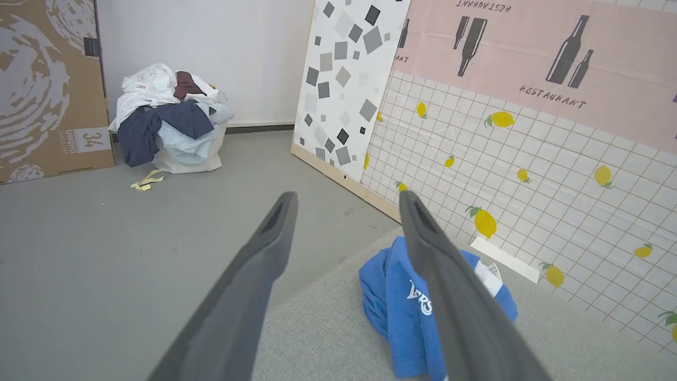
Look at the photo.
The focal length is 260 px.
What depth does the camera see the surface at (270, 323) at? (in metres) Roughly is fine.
0.30 metres

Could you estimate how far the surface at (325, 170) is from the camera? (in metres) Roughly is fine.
1.47 metres

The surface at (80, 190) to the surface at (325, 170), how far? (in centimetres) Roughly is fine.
107 centimetres

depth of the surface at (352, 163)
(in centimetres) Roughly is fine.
132 centimetres

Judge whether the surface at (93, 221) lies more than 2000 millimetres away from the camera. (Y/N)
N

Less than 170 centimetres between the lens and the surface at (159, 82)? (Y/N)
Y

